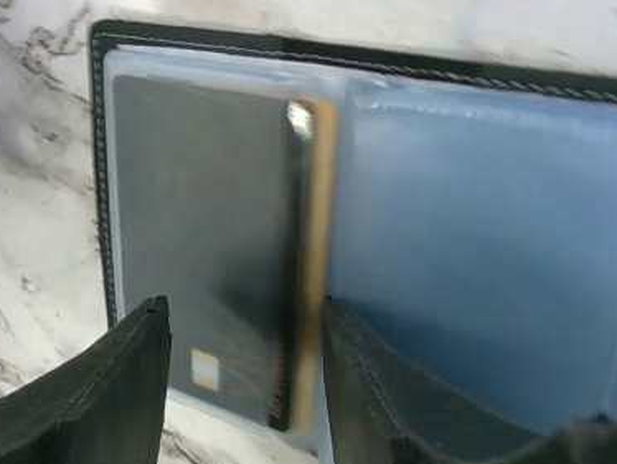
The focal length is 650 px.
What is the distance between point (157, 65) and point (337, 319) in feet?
0.248

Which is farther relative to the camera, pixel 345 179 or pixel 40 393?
pixel 345 179

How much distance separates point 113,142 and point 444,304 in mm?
93

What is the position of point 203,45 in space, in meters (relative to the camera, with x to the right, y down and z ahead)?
(-0.025, -0.044, 0.153)

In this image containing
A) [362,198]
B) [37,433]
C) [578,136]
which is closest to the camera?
[37,433]

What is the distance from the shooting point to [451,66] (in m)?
0.124

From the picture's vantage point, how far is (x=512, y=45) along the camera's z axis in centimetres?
11.8

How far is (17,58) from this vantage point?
19.0cm

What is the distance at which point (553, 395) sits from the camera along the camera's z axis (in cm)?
13.1

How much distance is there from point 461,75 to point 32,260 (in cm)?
16.0

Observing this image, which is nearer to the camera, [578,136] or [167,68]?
[578,136]

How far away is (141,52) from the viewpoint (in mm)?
159

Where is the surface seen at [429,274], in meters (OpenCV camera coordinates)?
(0.025, 0.009, 0.136)

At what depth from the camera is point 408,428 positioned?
7.5cm

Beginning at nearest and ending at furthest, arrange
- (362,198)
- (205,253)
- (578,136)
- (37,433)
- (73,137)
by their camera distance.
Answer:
(37,433)
(578,136)
(362,198)
(205,253)
(73,137)

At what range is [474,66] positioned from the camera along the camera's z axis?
0.122 metres

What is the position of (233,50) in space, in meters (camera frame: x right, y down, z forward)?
(-0.017, -0.042, 0.149)

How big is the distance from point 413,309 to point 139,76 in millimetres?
86

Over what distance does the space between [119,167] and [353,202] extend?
6.7 centimetres

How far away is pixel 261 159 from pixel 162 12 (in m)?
0.046

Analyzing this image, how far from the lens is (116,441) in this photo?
3.77 inches

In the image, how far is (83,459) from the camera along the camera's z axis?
0.080m
